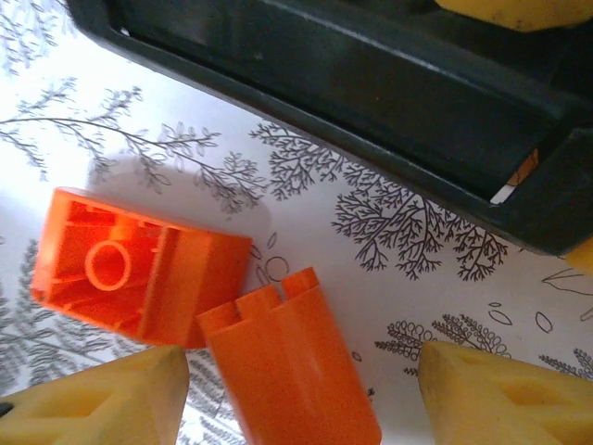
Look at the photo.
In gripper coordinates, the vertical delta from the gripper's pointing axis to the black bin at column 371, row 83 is 6.7cm up.
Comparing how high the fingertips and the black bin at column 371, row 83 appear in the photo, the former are lower.
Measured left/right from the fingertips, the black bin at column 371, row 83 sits 1.1cm to the right.
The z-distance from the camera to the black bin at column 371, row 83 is 6.4cm.
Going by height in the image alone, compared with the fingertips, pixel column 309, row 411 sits lower.
